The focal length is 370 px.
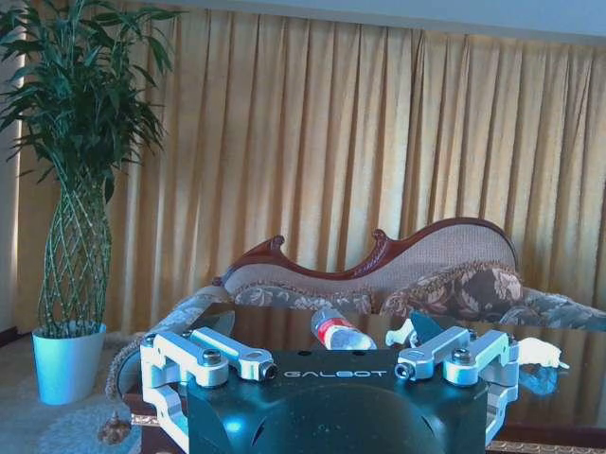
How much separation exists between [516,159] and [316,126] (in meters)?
1.460

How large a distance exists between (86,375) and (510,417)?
6.714ft

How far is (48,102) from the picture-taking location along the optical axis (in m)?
1.718

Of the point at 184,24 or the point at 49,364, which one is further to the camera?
the point at 184,24

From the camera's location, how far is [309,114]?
8.435ft

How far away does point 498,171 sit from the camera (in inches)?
104.42

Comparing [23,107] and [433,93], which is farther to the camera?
[433,93]

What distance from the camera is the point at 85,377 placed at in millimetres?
1898

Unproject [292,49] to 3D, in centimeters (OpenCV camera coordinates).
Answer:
(-8.6, -124.6, 254.3)

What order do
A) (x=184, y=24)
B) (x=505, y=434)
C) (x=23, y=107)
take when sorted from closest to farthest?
(x=505, y=434), (x=23, y=107), (x=184, y=24)

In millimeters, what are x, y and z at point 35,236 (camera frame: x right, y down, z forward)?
(-1836, 39, 2519)

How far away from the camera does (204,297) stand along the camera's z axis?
1739 mm

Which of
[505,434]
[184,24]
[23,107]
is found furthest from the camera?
[184,24]

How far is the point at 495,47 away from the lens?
2.608 m

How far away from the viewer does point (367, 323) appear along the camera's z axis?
33.16 inches

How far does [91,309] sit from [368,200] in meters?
1.828

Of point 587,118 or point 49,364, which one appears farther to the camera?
point 587,118

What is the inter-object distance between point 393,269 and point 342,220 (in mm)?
673

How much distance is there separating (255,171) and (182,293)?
0.992 meters

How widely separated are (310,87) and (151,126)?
1093 mm

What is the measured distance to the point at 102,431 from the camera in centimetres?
119.1

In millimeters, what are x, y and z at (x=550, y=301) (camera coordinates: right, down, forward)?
(1158, 330, 1740)

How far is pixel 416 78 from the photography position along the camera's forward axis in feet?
8.508
